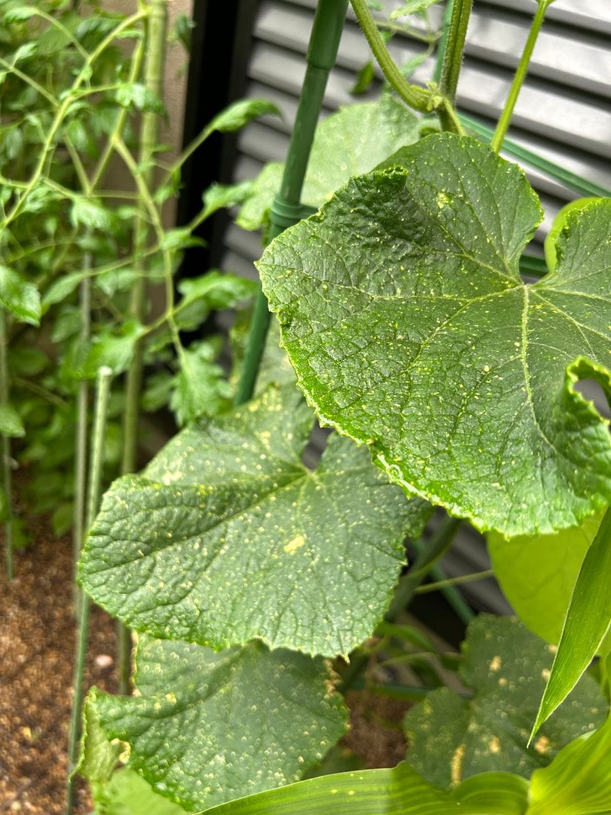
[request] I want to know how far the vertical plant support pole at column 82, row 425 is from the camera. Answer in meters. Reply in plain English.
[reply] Measured from the camera, the vertical plant support pole at column 82, row 425 is 0.909 m away.
